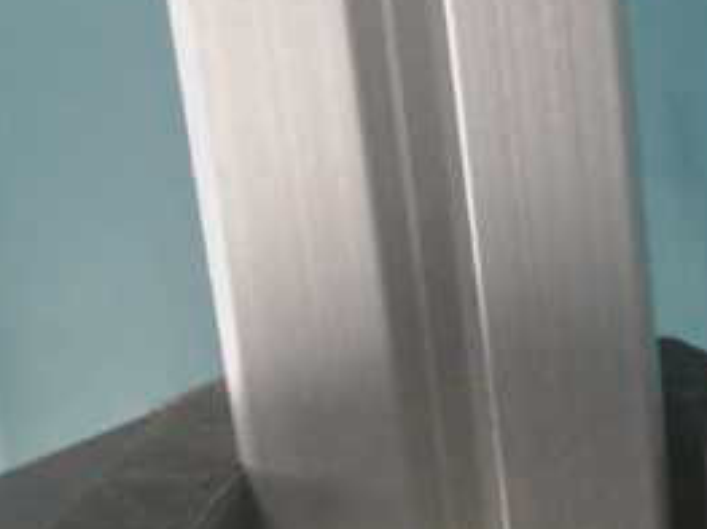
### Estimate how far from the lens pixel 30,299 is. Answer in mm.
503 mm

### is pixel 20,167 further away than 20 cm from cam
yes

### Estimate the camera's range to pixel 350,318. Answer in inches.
4.6 in

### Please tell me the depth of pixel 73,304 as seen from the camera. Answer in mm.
502 mm

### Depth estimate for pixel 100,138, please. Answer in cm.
49.0 cm

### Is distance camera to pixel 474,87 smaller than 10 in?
yes

